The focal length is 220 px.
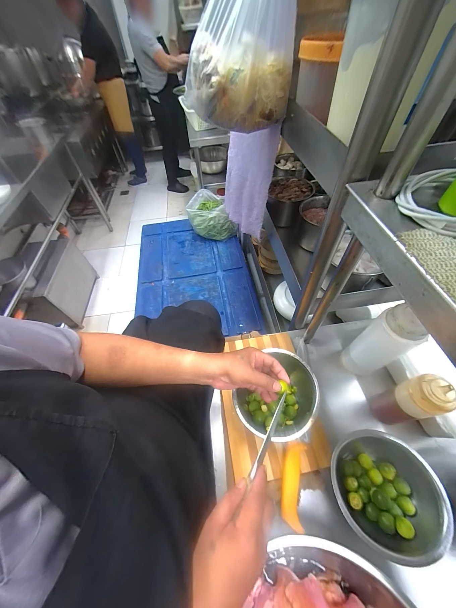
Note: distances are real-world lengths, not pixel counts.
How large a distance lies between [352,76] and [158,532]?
568mm

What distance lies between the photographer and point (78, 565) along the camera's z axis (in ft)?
0.474

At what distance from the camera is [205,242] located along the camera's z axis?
1.270 meters

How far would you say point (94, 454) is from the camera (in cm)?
20.9

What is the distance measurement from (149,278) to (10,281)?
78.4 cm

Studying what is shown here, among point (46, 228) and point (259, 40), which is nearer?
point (259, 40)

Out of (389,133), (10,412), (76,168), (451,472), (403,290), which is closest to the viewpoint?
(10,412)

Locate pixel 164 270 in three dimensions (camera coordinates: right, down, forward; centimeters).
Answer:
(-34.3, -18.3, 118.0)

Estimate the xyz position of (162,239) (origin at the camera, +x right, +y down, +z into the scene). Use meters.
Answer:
(-0.397, -0.391, 1.310)

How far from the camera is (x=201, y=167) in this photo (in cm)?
174.0

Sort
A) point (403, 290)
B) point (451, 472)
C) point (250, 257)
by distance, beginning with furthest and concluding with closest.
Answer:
1. point (250, 257)
2. point (451, 472)
3. point (403, 290)

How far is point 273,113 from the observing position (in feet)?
1.574

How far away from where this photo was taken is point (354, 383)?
54.0 cm

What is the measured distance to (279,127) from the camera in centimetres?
50.7

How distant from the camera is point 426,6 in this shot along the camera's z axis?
0.585 ft

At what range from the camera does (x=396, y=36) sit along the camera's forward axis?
0.197 m

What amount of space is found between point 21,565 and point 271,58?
0.713 m

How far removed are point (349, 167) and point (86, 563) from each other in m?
0.460

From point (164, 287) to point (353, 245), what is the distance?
932 mm

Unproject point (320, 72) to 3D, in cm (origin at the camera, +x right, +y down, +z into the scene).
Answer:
(16.1, -40.4, 37.9)

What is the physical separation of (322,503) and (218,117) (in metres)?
0.804

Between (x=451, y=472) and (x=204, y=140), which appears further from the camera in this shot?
(x=204, y=140)

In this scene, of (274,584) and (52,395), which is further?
(274,584)
